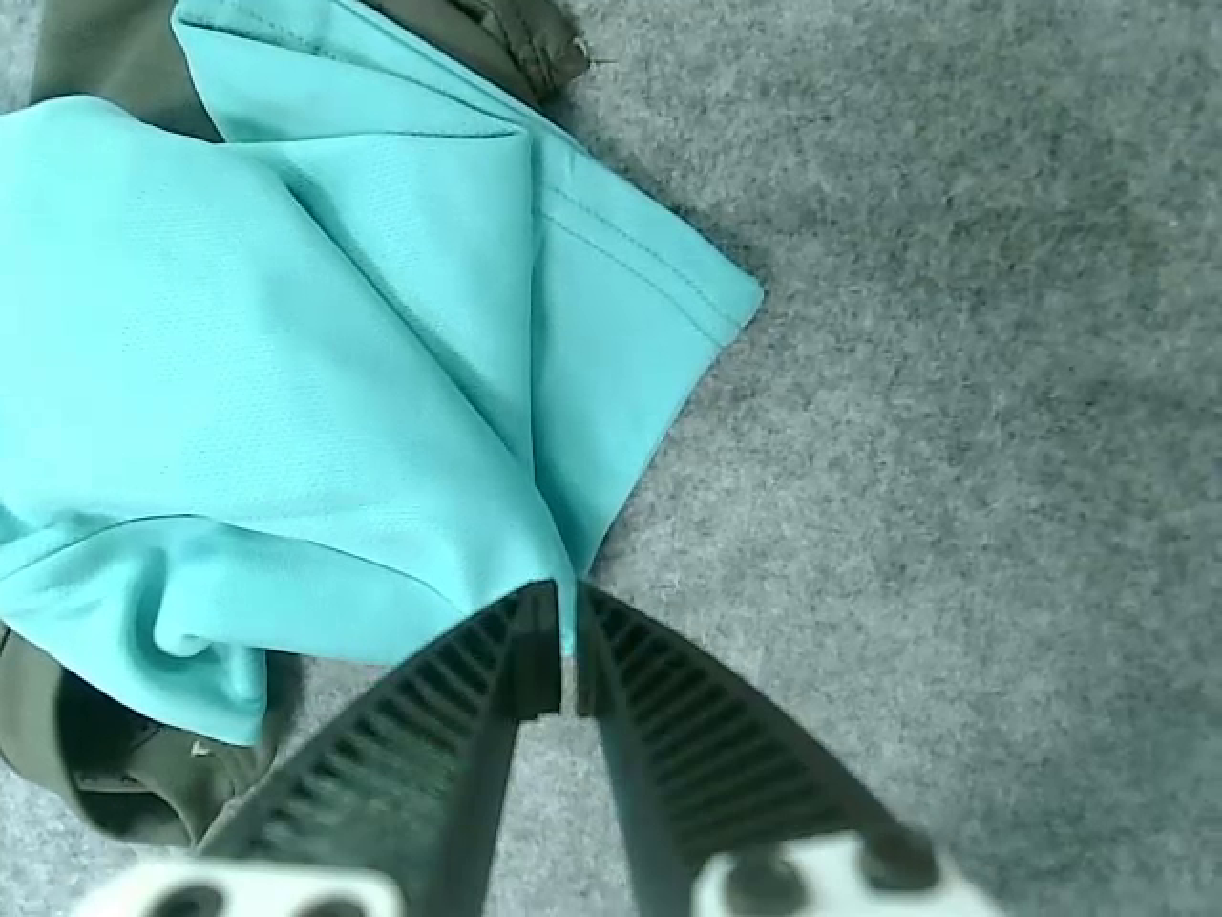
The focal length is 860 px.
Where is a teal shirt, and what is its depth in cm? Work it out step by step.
Pixel: (350, 367)
Edges: (80, 675), (468, 73)
Size in pixels = √((468 - 80)² + (675 - 73)²) = 716 px
Actual size ≈ 13.7 cm
Distance = focal length · actual size / size in pixels = 860 · 13.7 / 716 = 16.5 cm
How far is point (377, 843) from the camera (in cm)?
8.2
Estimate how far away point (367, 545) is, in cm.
16.7
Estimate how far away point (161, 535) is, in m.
0.170
